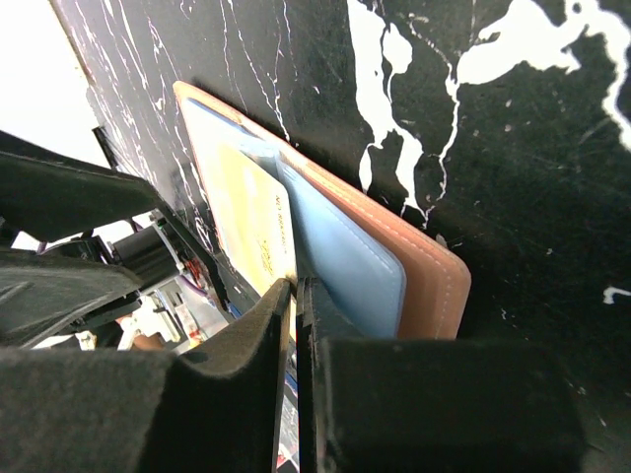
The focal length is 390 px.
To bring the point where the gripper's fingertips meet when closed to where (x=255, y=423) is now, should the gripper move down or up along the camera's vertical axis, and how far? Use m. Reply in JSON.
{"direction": "down", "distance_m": 0.019}

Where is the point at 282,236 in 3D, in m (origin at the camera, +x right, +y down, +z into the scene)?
(-0.012, -0.001, 0.139)

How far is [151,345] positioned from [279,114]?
4.973 feet

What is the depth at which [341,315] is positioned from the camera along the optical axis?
0.328 ft

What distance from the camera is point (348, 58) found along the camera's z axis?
8.7cm

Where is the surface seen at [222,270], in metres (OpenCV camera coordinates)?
(-0.083, 0.027, 0.343)

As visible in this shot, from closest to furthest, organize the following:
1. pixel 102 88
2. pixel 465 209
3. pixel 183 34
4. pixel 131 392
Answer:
pixel 131 392
pixel 465 209
pixel 183 34
pixel 102 88

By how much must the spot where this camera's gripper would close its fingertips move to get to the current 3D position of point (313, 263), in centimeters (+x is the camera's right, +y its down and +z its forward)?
(0.7, -0.9, -1.6)

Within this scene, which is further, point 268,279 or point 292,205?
point 268,279

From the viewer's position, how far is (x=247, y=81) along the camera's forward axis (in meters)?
0.130

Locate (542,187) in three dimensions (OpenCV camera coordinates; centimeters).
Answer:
(3.8, -0.9, 6.4)

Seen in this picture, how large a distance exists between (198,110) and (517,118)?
0.430ft

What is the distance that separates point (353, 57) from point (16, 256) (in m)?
0.128

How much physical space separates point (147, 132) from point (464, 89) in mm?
293

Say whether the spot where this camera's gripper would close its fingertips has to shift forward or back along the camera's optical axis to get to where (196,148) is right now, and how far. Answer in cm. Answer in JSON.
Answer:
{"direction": "forward", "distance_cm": 3.8}

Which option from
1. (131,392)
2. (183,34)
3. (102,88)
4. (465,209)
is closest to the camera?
(131,392)

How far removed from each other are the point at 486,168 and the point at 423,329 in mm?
46

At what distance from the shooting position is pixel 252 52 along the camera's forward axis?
11.8 cm

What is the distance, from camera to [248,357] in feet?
0.237

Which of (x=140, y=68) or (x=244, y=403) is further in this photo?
(x=140, y=68)

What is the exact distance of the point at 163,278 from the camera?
0.406 meters

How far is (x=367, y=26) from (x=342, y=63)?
0.012 meters

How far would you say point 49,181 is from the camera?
0.163 m

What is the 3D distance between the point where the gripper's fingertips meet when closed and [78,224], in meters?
0.114

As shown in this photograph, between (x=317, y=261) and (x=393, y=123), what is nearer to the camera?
(x=393, y=123)

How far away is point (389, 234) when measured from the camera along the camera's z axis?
0.095 meters

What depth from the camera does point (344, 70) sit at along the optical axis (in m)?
0.090
